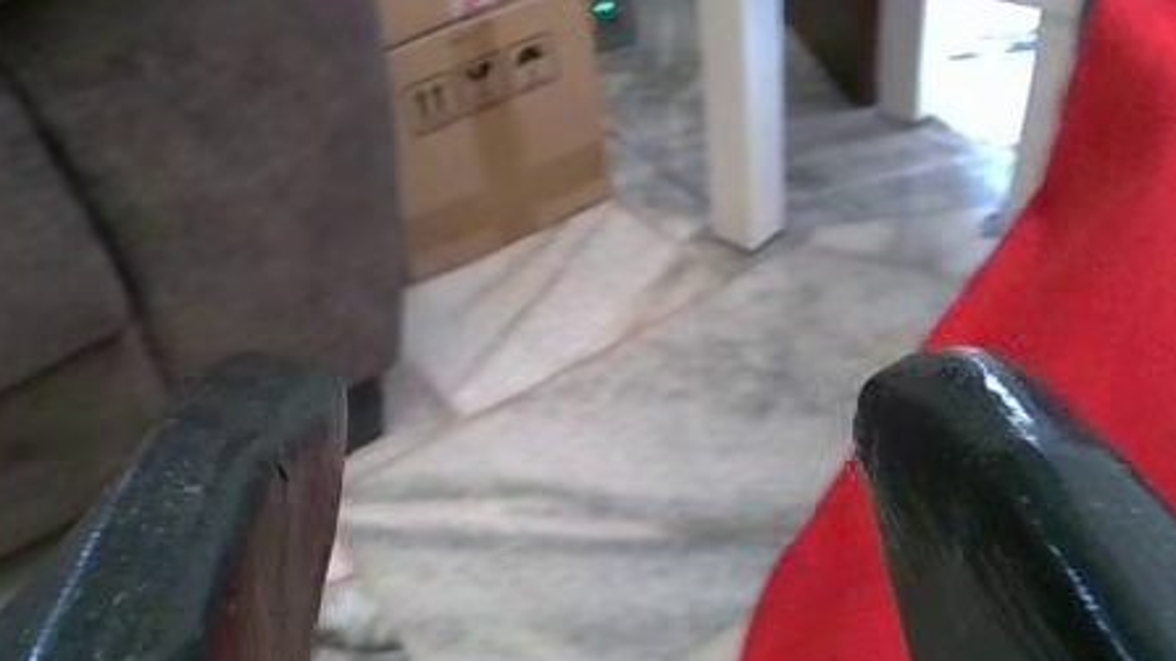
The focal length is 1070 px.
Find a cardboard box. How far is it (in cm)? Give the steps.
Pixel: (501, 98)
Edges: (480, 17), (514, 241)
Size in the image = √((514 − 480)² + (241 − 17)²) = 227 px
Real size ≈ 21.6 cm
Distance from the camera = focal length × real size / size in the image = 1070 × 21.6 / 227 = 101.8 cm
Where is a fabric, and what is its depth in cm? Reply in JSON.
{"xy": [1172, 283], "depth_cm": 28.0}
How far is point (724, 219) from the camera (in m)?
0.968
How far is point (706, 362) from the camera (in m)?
0.876
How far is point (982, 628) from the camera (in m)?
0.075
